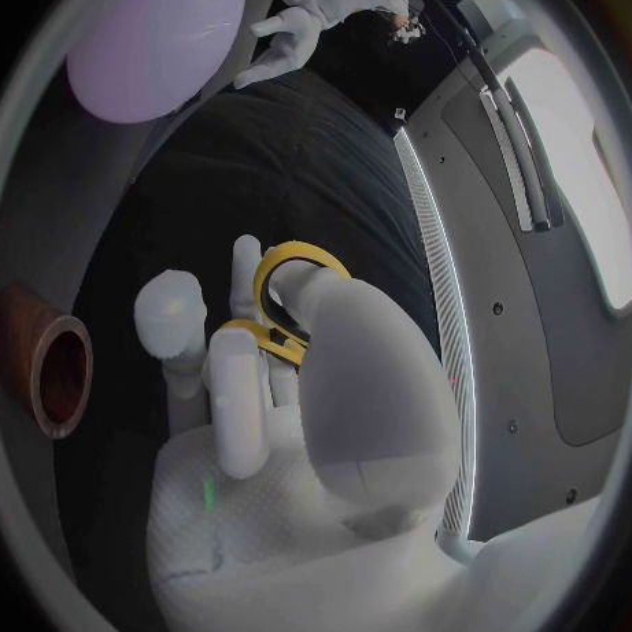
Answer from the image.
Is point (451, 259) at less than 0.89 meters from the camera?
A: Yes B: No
B: No
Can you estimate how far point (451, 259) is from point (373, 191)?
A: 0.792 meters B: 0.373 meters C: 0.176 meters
A: 0.792 meters
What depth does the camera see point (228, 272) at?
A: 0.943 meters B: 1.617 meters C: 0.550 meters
C: 0.550 meters
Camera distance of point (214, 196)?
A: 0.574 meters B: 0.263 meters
A: 0.574 meters
